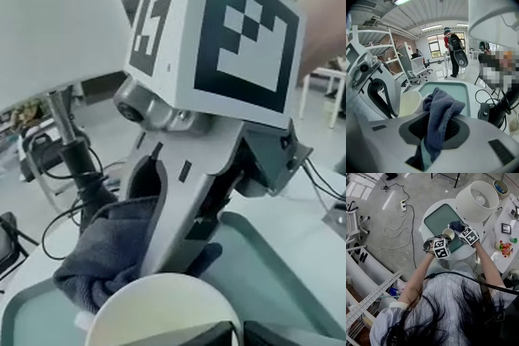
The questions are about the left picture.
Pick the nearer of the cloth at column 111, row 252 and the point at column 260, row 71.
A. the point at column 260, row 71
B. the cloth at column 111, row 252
A.
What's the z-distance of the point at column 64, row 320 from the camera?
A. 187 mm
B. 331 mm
A.
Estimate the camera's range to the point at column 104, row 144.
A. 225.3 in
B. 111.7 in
B.
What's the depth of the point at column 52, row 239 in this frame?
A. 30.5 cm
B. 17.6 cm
A.
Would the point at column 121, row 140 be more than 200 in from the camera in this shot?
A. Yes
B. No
B.
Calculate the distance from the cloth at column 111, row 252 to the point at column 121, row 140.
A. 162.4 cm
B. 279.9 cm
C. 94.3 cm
B.
